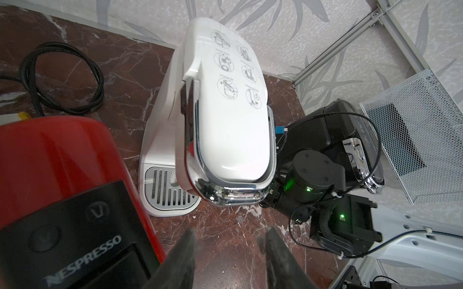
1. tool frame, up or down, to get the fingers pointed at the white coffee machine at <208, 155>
up
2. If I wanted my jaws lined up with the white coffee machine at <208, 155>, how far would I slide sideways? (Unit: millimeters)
left by 18 mm
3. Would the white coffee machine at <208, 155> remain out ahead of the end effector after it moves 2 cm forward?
yes
